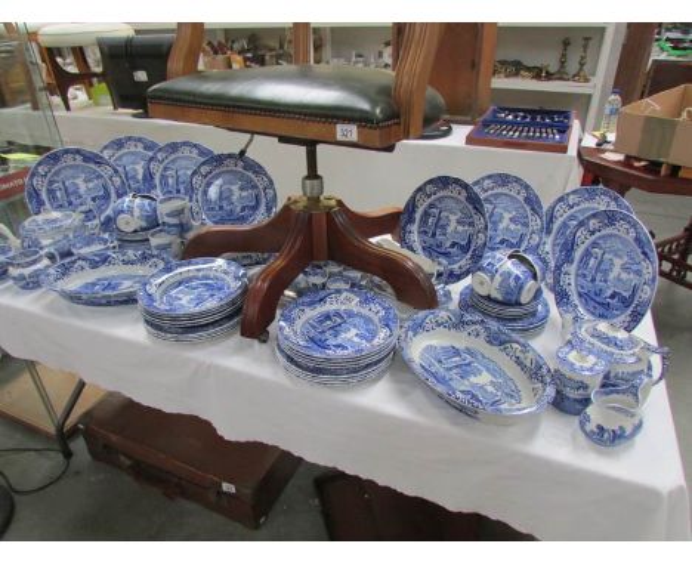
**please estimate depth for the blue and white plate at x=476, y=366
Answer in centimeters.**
116.8 centimeters

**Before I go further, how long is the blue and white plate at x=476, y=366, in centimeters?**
31.0 centimeters

